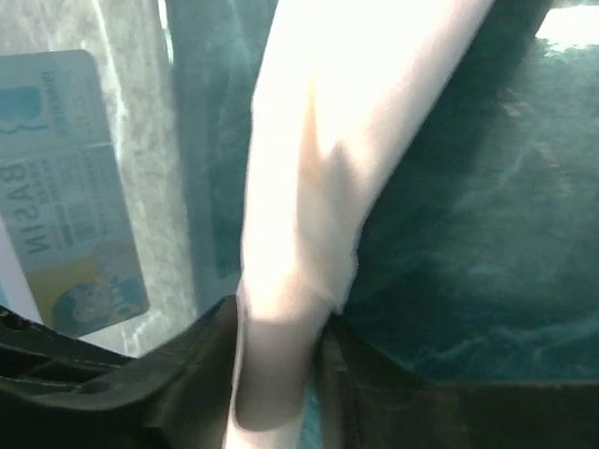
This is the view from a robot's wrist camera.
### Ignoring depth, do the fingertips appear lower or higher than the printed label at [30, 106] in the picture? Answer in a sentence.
In the picture, the fingertips appear lower than the printed label at [30, 106].

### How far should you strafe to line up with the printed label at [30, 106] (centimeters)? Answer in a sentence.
The left/right gap between the gripper fingers and the printed label at [30, 106] measures 8.8 centimeters to the left.

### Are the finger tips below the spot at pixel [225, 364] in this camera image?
No.

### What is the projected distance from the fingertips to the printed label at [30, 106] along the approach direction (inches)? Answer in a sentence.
In the pointing direction, the distance still to close between the jaws and the printed label at [30, 106] is 2.3 inches.

